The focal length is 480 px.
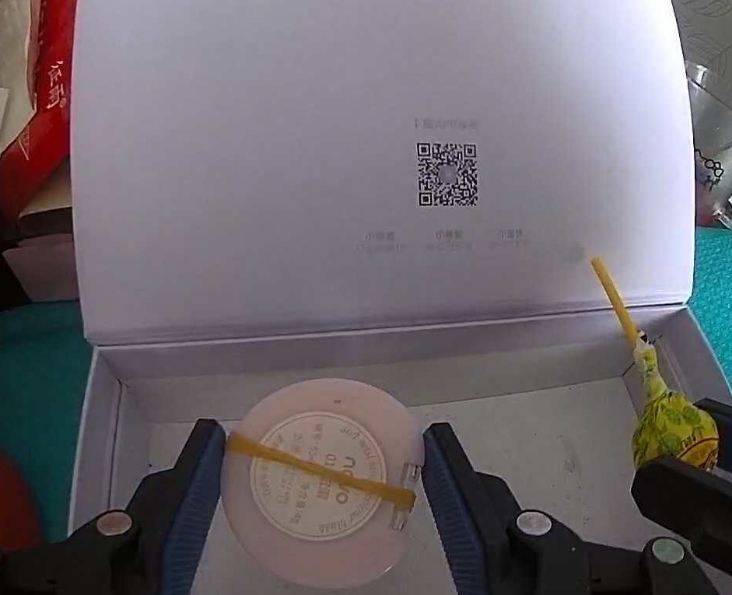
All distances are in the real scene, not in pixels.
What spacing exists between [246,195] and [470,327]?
78mm

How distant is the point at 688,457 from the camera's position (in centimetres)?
9.6

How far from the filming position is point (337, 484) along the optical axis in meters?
0.11

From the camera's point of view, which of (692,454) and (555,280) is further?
(555,280)

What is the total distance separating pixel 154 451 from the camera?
157 millimetres

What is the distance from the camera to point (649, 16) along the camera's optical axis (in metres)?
0.14

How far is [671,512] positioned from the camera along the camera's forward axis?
9.0 centimetres

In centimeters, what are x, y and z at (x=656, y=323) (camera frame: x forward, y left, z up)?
(16.7, -11.8, -1.0)

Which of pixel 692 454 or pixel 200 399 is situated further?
pixel 200 399

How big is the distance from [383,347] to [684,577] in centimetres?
10.8

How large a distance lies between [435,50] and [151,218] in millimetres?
96

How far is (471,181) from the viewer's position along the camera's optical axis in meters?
0.14

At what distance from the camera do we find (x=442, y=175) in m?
0.14

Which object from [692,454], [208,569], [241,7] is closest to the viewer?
[692,454]

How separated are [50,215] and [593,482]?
24.9 centimetres

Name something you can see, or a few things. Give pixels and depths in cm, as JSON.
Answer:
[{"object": "round pale pink case", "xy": [313, 528], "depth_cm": 10.3}, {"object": "white box", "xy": [134, 427], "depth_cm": 14.5}]

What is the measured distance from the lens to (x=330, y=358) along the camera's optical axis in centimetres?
14.8

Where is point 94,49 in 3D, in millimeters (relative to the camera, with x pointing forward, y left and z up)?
(111, 78, 75)
